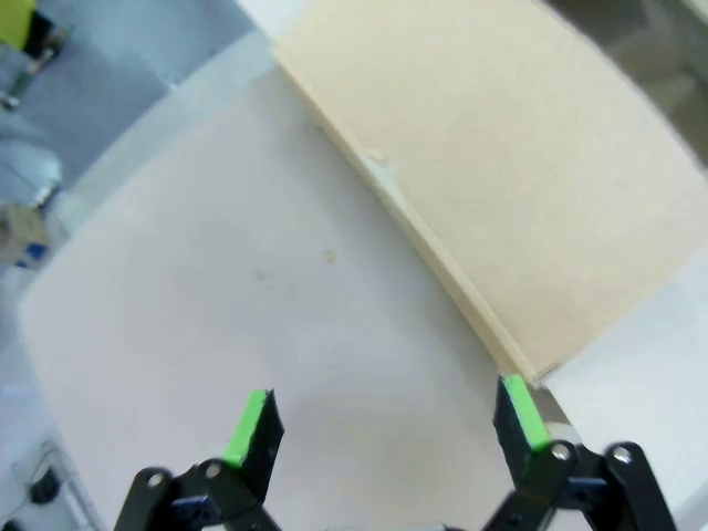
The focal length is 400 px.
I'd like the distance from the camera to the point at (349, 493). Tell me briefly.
Along the camera's viewing axis, the point at (349, 493) is 27.9 centimetres out.
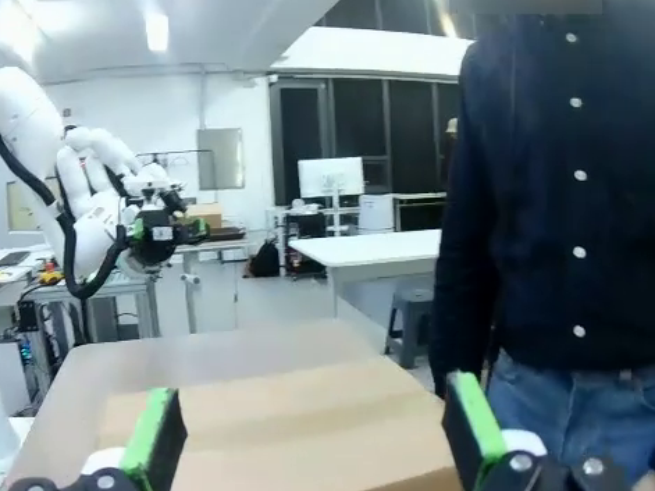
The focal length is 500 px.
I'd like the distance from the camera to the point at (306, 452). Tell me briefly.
Along the camera's viewing axis, the point at (306, 452) is 37.4 centimetres out.
